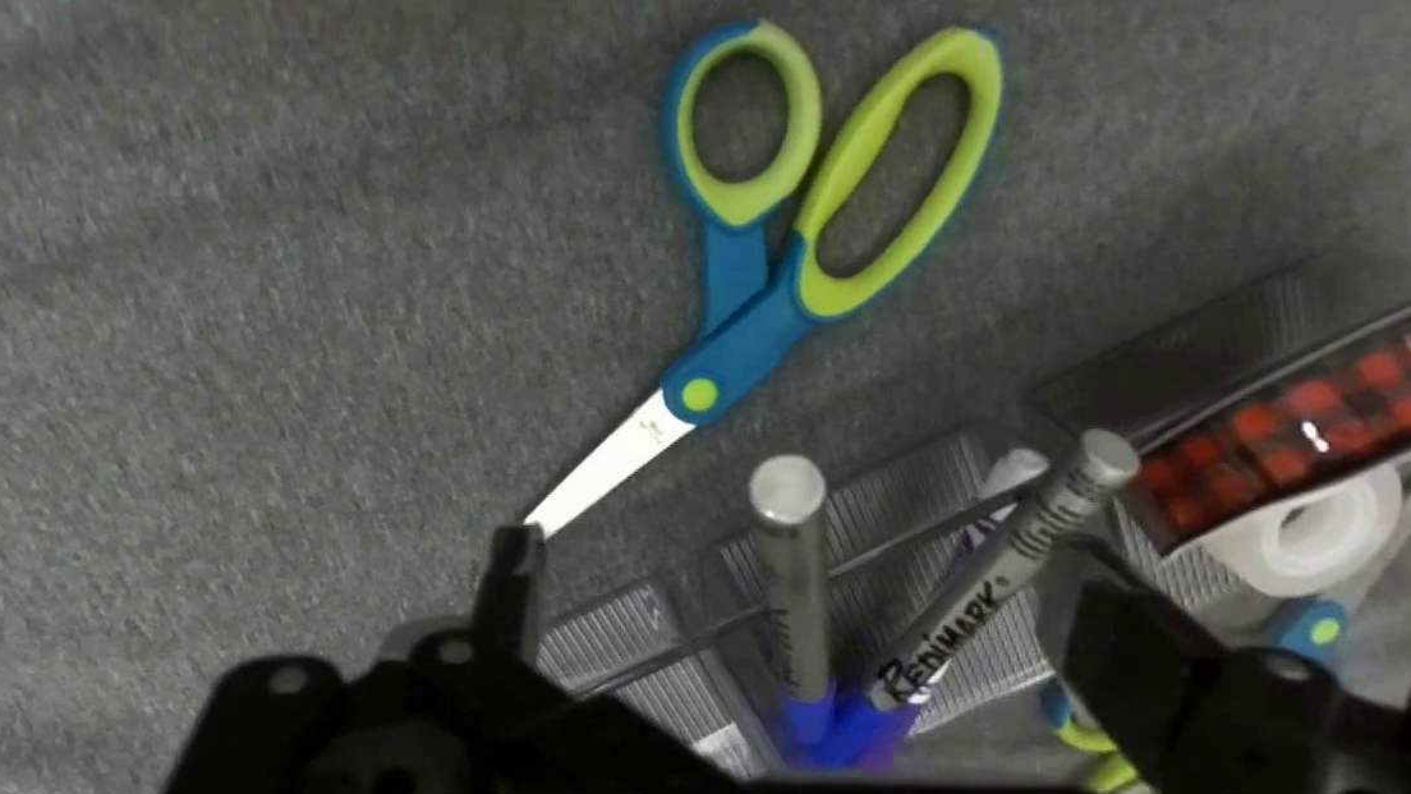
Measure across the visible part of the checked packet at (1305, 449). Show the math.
True span ≈ 2.6 cm
Edge pixels: (1277, 381), (1321, 487)
Span in the image = √((1321 - 1277)² + (487 - 381)²) = 115 px
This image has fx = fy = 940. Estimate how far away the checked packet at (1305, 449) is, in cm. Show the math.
Depth = focal length × true span / span in the image = 940 × 2.6 / 115 = 21.3 cm
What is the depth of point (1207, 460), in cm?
22.6
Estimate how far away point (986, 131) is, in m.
0.243
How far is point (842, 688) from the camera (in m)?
0.319
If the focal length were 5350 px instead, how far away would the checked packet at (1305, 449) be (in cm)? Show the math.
Depth = focal length × true span / span in the image = 5350 × 2.6 / 115 = 121.0 cm
